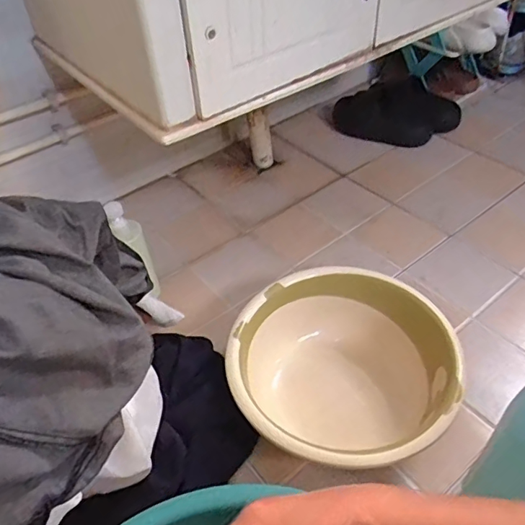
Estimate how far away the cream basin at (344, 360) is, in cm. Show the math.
Endpoints: (225, 367), (464, 367)
True size ≈ 35.0 cm
Size in the image = 464 - 225 = 239 px
Focal length ≈ 490 px
Distance = focal length · true size / size in the image = 490 · 35.0 / 239 = 71.8 cm
